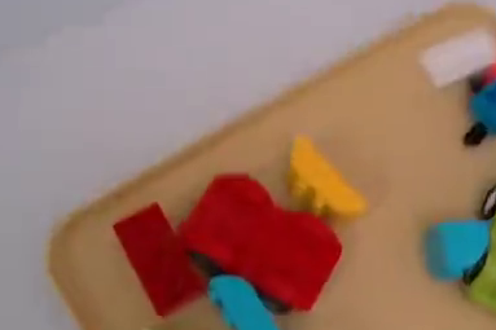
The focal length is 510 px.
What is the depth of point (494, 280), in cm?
31.7
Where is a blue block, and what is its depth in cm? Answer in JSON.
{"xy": [245, 312], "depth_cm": 29.3}
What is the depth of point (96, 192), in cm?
34.0
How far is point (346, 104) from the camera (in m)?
0.37
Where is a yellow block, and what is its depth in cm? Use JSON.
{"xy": [319, 187], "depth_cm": 32.0}
